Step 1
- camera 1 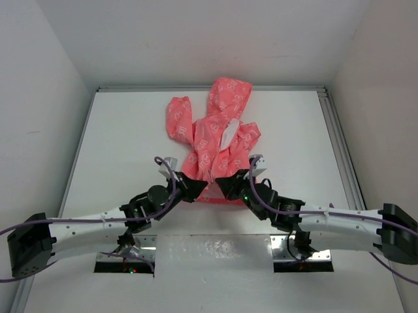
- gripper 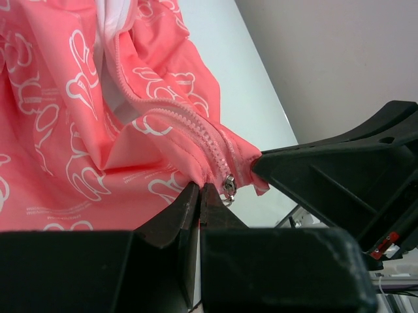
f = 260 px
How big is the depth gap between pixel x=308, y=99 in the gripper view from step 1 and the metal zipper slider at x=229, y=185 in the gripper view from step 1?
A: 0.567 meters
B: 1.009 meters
A: 0.567 meters
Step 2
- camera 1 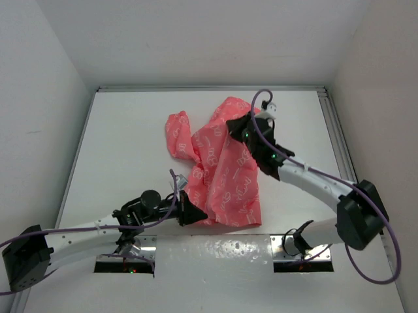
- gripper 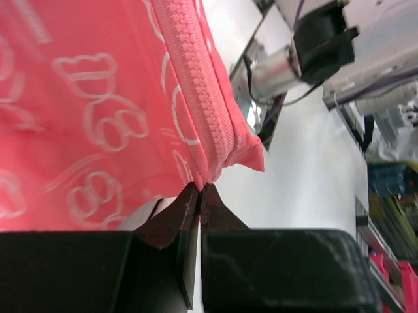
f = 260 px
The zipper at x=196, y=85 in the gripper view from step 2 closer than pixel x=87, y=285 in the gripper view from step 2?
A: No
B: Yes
A: No
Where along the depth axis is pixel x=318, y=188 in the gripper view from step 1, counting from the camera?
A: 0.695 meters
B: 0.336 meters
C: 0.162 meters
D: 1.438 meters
C: 0.162 meters
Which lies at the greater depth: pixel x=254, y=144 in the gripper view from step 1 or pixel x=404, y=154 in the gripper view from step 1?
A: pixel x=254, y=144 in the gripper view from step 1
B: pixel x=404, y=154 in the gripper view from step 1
A: pixel x=254, y=144 in the gripper view from step 1
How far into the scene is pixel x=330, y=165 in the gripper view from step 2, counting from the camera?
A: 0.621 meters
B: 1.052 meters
A: 0.621 meters
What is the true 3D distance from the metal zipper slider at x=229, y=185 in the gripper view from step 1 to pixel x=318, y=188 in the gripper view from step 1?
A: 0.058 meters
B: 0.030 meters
A: 0.058 meters
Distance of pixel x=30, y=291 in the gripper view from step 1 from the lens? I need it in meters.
0.030 meters
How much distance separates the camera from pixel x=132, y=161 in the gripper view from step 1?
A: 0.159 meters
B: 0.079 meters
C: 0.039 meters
A: 0.159 meters
